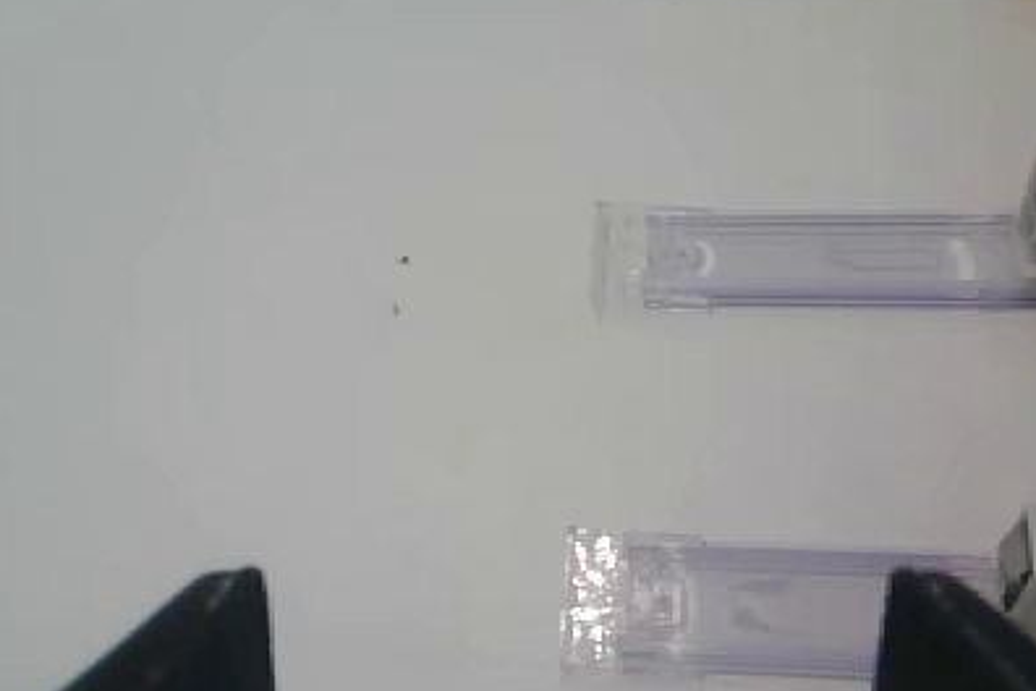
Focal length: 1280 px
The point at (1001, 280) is 0cm above the tabletop.
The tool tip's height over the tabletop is 20cm.
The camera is 31cm above the tabletop.
